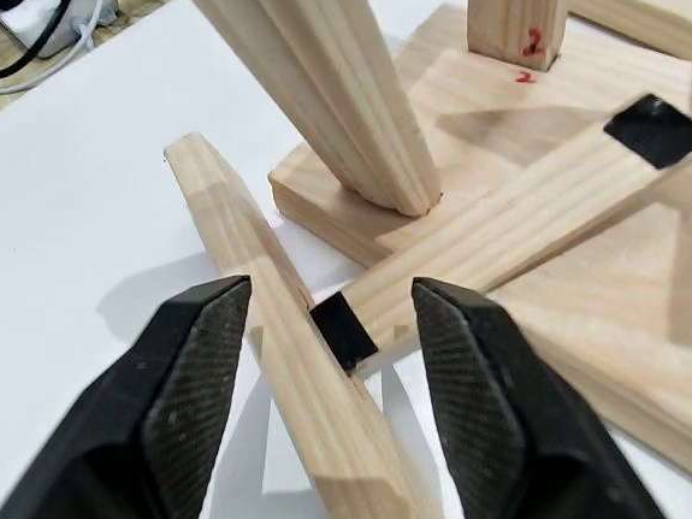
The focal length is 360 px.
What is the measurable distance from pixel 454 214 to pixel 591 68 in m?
0.096

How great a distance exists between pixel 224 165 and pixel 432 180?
10.2 cm

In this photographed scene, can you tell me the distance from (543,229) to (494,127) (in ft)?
0.179

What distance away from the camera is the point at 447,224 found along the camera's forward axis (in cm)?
13.3

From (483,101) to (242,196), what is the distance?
114 mm

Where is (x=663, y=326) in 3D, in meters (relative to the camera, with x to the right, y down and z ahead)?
(0.091, 0.019, 0.106)

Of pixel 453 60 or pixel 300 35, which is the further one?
pixel 453 60

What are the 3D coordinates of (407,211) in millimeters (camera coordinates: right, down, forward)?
(23, -18, 137)

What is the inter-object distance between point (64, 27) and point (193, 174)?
28.5 cm

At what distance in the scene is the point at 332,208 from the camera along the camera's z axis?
151 millimetres

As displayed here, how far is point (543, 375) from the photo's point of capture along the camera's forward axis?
0.195 feet

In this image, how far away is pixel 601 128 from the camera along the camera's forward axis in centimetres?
13.6

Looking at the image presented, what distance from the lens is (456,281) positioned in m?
0.121

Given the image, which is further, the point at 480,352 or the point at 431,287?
the point at 431,287

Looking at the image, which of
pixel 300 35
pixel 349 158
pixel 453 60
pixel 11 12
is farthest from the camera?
pixel 11 12

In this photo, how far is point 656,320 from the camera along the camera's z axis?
0.107m

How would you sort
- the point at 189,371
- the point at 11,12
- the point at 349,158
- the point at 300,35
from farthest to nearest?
1. the point at 11,12
2. the point at 349,158
3. the point at 300,35
4. the point at 189,371

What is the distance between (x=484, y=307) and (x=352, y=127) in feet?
0.212

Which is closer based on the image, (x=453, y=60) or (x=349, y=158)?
(x=349, y=158)

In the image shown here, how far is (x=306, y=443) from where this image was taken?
3.94 inches

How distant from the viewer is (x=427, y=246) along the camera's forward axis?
12.9cm

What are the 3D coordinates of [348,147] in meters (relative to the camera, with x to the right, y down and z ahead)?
(0.001, -0.036, 0.118)

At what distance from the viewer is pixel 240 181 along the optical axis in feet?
0.634
